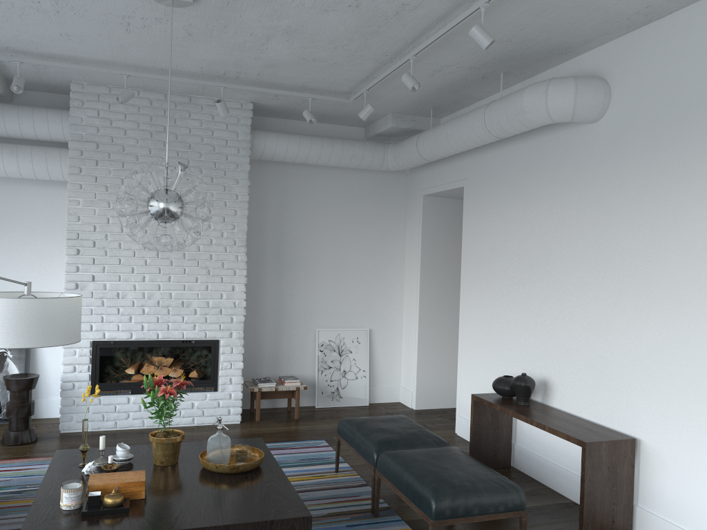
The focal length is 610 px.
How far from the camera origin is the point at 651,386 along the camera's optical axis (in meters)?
3.76

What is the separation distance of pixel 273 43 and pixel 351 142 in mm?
2242

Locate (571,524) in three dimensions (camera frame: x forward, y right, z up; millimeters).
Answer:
(3979, 1416, -1685)

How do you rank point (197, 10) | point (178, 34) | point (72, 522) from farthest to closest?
point (178, 34) → point (197, 10) → point (72, 522)

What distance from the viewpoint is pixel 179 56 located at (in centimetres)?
481

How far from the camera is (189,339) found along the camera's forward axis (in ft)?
19.6

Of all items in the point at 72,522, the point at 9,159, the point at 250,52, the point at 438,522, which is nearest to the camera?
the point at 72,522

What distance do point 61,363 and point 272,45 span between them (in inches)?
152

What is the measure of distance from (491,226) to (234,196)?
2.51 m

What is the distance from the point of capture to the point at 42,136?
5673mm

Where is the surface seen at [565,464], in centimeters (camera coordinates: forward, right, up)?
(449, 156, -146)

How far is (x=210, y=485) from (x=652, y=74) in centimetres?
361

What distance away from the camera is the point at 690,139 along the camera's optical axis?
3547mm

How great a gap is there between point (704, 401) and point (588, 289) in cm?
112

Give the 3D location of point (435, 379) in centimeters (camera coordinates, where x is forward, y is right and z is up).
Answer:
(704, 94, -131)

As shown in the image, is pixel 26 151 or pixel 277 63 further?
pixel 26 151

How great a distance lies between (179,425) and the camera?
234 inches

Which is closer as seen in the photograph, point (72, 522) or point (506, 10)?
point (72, 522)

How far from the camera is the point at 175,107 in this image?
5888 mm

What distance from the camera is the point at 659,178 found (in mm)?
3751

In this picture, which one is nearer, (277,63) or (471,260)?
(277,63)

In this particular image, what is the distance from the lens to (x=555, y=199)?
4695 mm

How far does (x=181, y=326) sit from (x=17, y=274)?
1.70 meters
